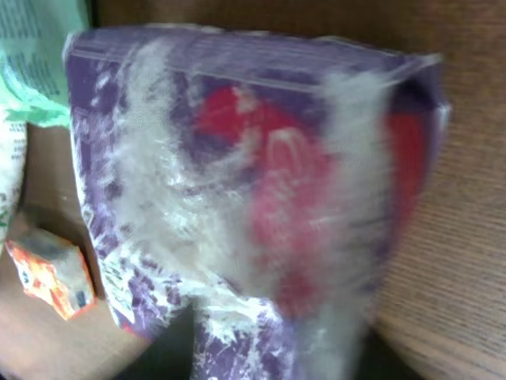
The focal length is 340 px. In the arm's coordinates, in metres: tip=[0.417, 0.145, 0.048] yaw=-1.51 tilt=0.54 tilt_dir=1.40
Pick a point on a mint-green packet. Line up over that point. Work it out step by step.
Mint-green packet: pixel (14, 31)
Going straight down, the gripper lands at: (334, 237)
Error right in the picture ~ -0.138 m
Error up in the picture ~ 0.083 m
Picture right, in the arm's axes = (cos(yaw), sin(yaw)) = (cos(-1.51), sin(-1.51)) = (0.061, -0.998)
Picture up, in the arm's axes = (-sin(yaw), cos(yaw)) = (0.998, 0.061)
Move = error right * picture right + error up * picture up = -0.138 * (0.061, -0.998) + 0.083 * (0.998, 0.061) = (0.074, 0.143) m
Goal = tip + move = (0.417, 0.145) + (0.074, 0.143) = (0.491, 0.288) m
Length of the move = sqrt(0.074**2 + 0.143**2) = 0.161 m
Lined up already (within 0.02 m)? 0.161 >= 0.02, so no
